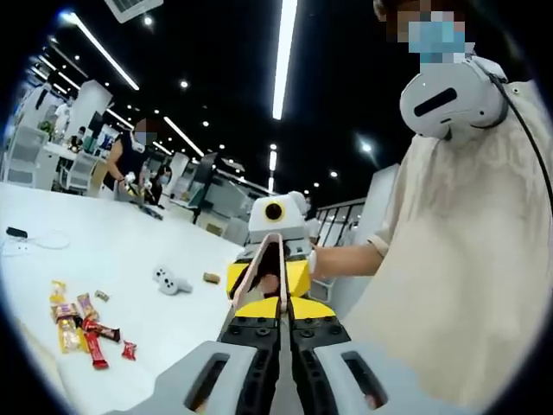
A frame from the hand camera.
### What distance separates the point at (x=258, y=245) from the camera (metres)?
0.248

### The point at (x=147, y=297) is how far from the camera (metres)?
0.394

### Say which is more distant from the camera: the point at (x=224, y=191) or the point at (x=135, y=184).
point at (x=224, y=191)

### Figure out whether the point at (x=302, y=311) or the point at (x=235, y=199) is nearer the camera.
point at (x=302, y=311)

